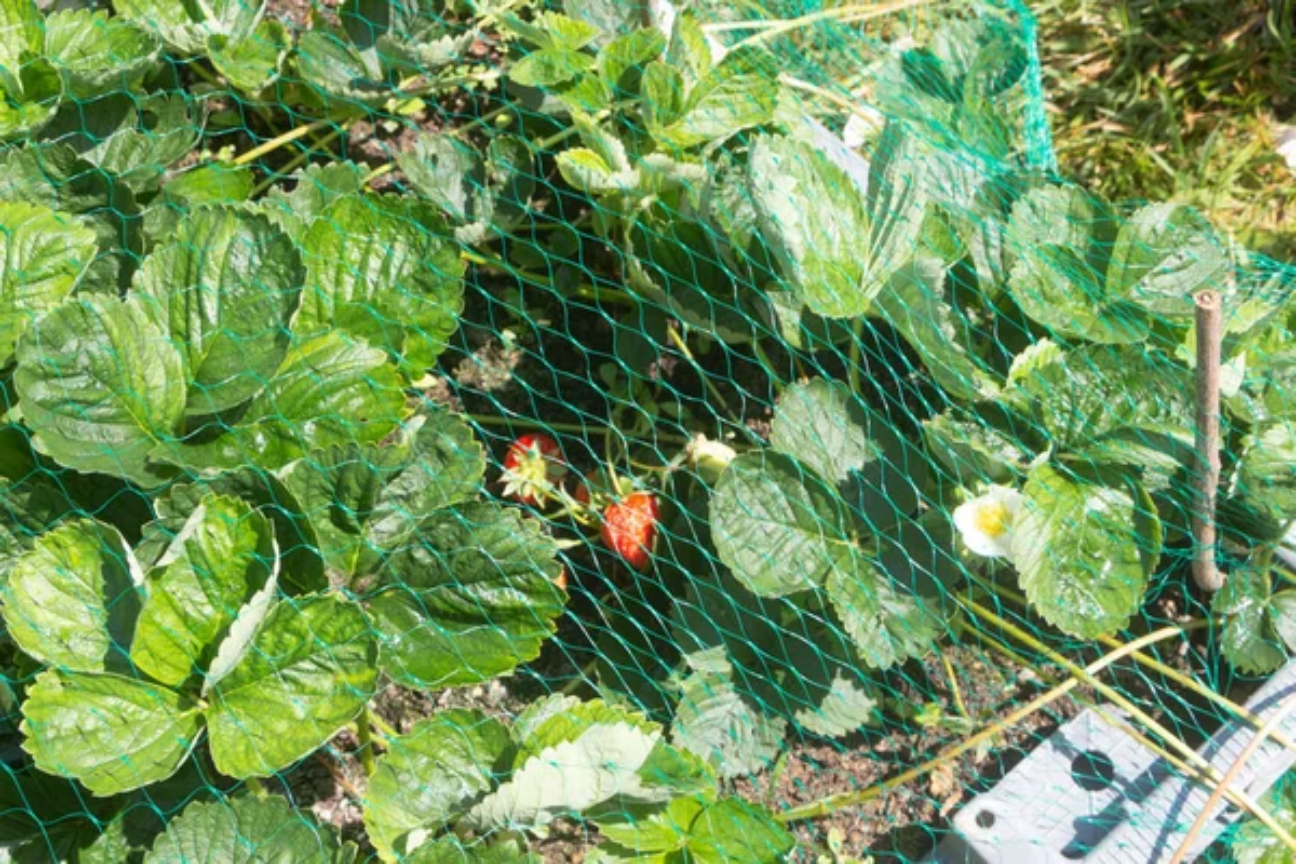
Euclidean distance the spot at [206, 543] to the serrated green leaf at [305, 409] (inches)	3.2
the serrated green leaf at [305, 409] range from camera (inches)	34.1
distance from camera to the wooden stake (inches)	34.6
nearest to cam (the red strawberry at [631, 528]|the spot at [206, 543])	spot at [206, 543]
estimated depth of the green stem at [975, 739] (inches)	36.5
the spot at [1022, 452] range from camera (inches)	36.2
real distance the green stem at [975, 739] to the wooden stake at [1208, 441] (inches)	6.1
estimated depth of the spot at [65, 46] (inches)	39.0
